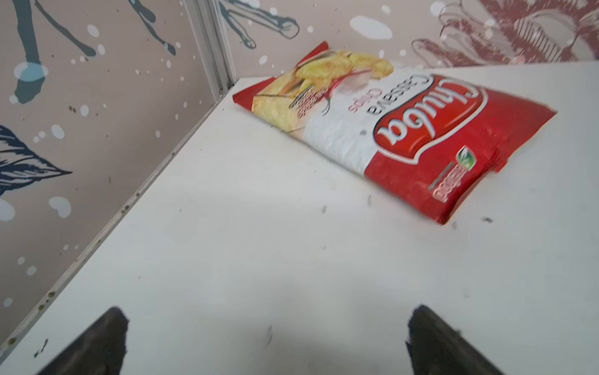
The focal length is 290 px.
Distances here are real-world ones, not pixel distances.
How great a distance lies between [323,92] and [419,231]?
0.166 meters

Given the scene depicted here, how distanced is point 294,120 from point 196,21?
0.299 metres

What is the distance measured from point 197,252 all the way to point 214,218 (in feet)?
0.119

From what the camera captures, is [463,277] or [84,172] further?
[84,172]

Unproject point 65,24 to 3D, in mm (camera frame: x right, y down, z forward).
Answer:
(-255, -165, 274)

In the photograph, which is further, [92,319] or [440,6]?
[440,6]

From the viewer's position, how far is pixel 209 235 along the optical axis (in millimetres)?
262

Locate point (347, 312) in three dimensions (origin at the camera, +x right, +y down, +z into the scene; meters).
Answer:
(0.029, 0.074, 0.203)

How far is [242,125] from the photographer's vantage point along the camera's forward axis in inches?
15.24

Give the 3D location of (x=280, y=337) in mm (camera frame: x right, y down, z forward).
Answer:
(-14, 88, 197)

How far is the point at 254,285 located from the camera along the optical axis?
8.83 inches

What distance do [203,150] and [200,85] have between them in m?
0.207

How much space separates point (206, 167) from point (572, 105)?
388 mm

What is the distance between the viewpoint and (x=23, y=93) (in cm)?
24.8

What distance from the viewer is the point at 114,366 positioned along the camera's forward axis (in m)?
0.088

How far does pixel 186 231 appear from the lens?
0.269 metres

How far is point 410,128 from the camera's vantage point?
0.267 metres

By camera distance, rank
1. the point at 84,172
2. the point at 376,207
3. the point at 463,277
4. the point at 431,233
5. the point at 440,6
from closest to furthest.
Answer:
1. the point at 463,277
2. the point at 431,233
3. the point at 376,207
4. the point at 84,172
5. the point at 440,6

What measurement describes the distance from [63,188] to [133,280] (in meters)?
0.153

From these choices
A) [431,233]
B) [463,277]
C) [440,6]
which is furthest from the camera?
[440,6]

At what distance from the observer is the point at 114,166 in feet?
1.169

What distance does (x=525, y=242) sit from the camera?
0.741 ft
